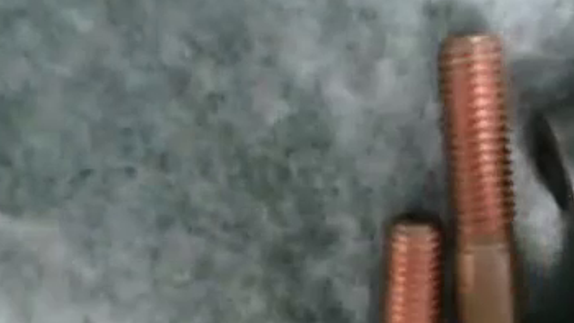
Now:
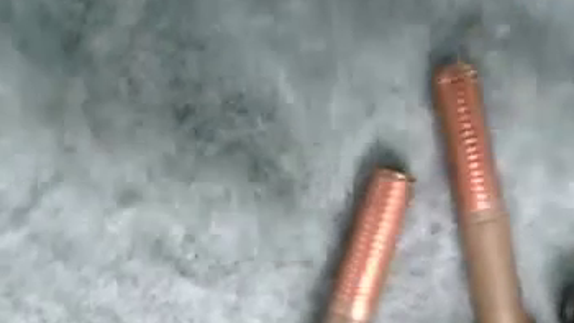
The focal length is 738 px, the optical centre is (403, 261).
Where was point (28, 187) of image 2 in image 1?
out of view
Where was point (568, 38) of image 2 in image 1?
out of view
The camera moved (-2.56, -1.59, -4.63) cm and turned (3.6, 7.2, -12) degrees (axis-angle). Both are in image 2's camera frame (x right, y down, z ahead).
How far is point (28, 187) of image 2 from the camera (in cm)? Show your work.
In image 1: out of view, so can't triangulate
Estimated depth ≈ 13.7 cm
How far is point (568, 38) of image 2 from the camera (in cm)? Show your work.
In image 1: out of view, so can't triangulate
Estimated depth ≈ 14.1 cm
